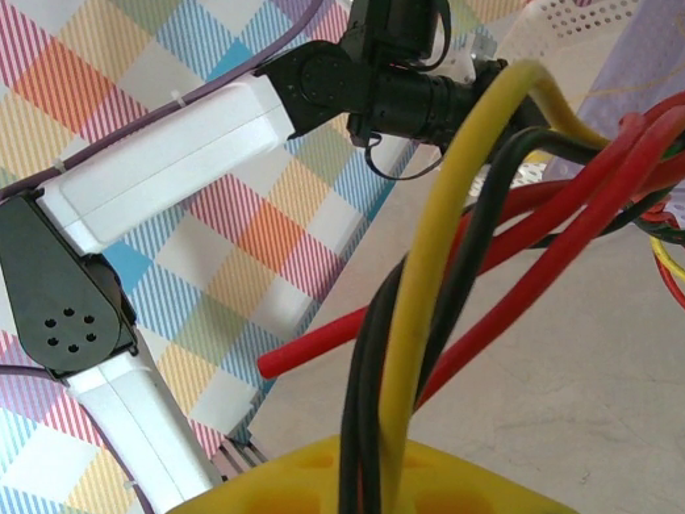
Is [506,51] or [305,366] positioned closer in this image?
[506,51]

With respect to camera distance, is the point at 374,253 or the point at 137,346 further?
the point at 374,253

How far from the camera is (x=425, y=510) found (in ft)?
0.234

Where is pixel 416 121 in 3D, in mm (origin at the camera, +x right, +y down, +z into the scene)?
(61, -112, 428)

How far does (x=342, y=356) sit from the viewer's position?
0.712 meters

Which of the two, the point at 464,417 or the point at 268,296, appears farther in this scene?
the point at 268,296

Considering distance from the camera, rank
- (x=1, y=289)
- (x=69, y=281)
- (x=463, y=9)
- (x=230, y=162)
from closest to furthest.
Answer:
(x=69, y=281) < (x=230, y=162) < (x=1, y=289) < (x=463, y=9)

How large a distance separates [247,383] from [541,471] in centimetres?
53.5

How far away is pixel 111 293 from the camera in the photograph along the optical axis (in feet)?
1.214

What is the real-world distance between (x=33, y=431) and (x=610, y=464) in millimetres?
695

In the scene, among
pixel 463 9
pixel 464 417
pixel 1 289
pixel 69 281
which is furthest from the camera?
pixel 463 9

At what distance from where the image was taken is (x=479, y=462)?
1.499 feet

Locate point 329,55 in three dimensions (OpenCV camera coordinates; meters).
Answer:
(-0.009, -0.146, 0.377)

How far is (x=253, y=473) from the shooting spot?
0.076 meters

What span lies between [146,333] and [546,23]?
28.38 inches

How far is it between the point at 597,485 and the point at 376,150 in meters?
0.683

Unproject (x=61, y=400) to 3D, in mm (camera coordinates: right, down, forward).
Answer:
(-382, 195, 706)

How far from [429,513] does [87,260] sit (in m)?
0.354

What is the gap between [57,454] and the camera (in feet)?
2.321

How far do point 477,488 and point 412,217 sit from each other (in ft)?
2.389

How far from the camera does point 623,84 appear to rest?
1.678 feet

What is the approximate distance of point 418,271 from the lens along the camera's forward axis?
62mm

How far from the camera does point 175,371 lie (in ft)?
2.563
